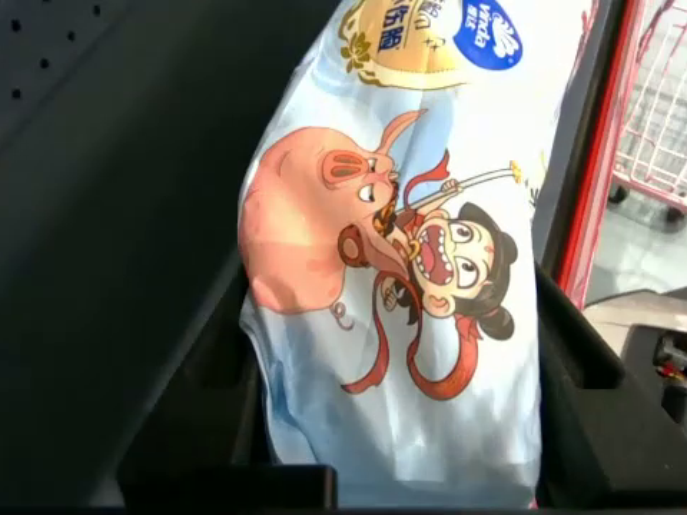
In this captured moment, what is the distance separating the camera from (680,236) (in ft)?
3.967

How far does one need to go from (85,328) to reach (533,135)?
0.701 ft

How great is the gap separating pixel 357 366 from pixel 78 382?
0.179 metres

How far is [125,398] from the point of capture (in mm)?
213

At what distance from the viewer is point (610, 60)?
26.5 centimetres

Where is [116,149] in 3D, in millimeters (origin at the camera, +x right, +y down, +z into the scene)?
(-128, -61, 268)

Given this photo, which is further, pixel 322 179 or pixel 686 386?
pixel 686 386

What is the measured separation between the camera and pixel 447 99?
0.110 metres

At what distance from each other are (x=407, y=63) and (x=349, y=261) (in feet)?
0.173

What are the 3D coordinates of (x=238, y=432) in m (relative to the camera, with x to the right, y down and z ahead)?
(-0.019, 0.031, 0.084)

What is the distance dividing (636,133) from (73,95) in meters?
1.446

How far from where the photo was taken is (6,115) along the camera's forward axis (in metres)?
0.261

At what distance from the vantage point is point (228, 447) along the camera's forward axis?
8.2 cm

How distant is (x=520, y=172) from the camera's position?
0.105 m

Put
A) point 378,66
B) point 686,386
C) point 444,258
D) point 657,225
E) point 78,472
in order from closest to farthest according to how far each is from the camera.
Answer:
point 444,258
point 378,66
point 78,472
point 686,386
point 657,225

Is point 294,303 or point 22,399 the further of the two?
point 22,399

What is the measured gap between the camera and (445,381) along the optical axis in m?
0.086

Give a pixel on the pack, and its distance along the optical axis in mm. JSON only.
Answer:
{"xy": [395, 258], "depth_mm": 96}
